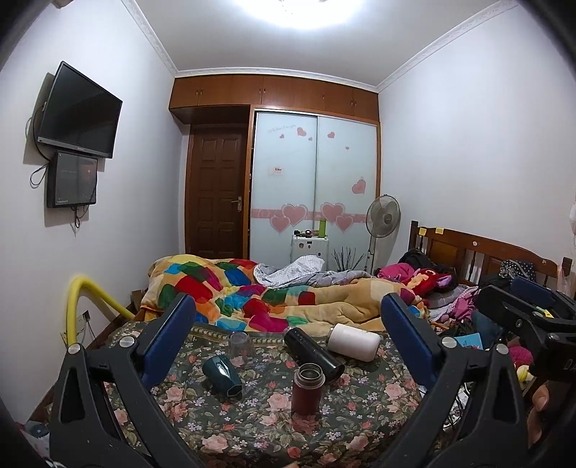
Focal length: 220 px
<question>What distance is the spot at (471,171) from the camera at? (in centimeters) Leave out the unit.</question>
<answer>108.2</answer>
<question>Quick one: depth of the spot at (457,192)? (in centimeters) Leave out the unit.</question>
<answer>125.1</answer>
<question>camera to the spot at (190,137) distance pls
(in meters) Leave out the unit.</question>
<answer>2.704</answer>
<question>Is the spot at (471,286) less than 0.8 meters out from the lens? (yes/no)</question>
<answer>no</answer>
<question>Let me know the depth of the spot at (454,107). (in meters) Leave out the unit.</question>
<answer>1.126</answer>
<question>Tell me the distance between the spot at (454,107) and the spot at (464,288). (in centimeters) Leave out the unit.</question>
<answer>132.3</answer>
